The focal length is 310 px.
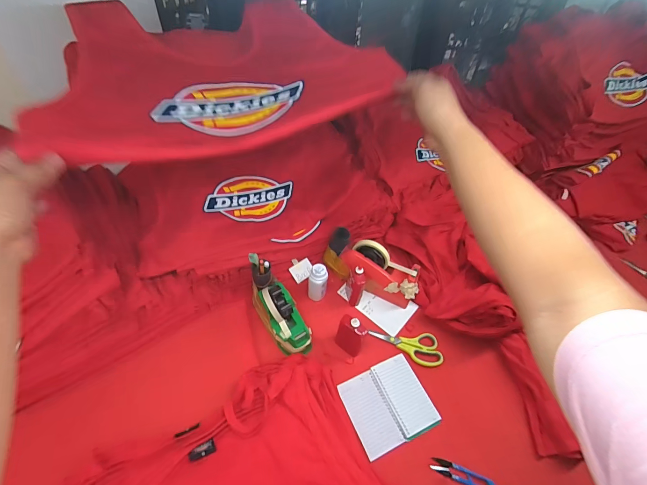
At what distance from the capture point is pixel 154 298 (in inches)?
24.53

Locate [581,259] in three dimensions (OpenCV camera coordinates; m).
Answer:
(0.231, 0.015, 0.281)

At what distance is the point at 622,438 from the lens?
19.1 cm

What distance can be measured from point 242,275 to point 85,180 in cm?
42.8

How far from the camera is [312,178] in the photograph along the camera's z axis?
812mm

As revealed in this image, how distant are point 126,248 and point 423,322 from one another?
0.662m

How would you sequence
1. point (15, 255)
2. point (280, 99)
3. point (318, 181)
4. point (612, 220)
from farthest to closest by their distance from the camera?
point (612, 220)
point (318, 181)
point (280, 99)
point (15, 255)

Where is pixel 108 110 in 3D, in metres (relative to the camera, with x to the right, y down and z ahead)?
(-0.285, -0.175, 0.414)

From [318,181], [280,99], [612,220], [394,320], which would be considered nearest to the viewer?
[280,99]

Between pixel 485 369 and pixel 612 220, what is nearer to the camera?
pixel 485 369

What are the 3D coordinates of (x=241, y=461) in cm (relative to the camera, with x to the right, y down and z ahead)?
(-13.3, 35.7, 51.1)

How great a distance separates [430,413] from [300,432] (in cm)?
25.1

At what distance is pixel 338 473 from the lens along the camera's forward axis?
0.496 meters

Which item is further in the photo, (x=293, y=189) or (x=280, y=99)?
(x=293, y=189)

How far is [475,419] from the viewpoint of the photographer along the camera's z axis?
0.603 m

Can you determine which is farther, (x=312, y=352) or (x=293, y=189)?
(x=293, y=189)

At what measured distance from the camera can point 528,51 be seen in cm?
94.7

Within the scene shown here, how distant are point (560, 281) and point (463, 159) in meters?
0.169

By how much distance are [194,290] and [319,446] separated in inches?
15.53

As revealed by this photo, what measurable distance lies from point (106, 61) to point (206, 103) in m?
0.145

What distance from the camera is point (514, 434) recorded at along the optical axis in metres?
0.576

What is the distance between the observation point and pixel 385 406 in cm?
59.7

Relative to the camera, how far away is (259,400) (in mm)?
539
